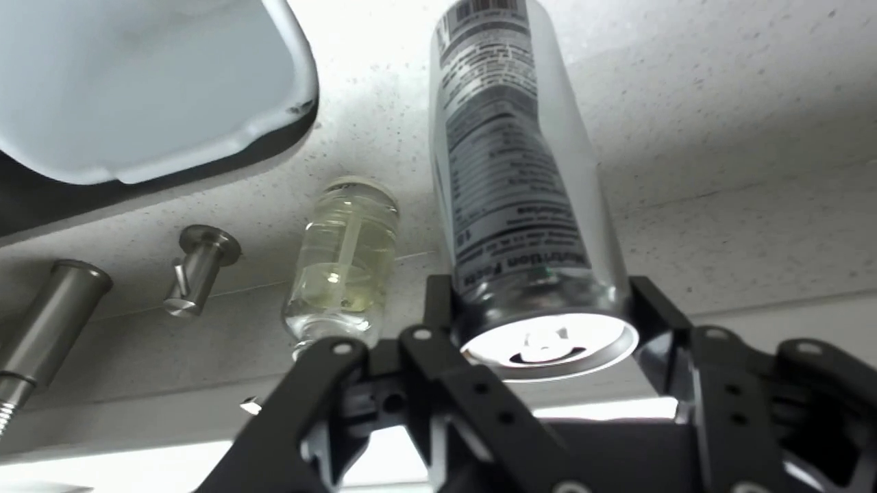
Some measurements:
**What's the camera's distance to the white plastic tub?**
49.2 centimeters.

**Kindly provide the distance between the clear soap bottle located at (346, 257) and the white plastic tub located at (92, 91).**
34.4 centimeters.

